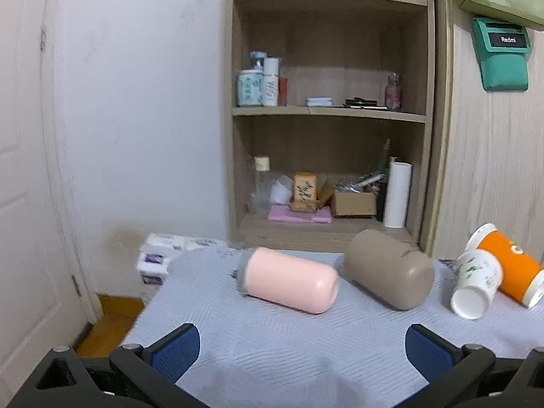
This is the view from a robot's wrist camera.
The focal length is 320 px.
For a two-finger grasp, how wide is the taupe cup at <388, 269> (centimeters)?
Looks like 7.6 cm.
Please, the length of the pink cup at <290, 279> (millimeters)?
I'd put the pink cup at <290, 279> at 124 mm.
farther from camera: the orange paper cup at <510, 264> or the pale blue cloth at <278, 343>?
The orange paper cup is further.
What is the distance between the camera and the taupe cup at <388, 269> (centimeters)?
The depth is 37.7 cm.
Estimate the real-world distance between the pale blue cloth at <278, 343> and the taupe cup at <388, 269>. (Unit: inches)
~6.2 in
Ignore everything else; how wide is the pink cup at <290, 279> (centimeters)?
6.2 cm
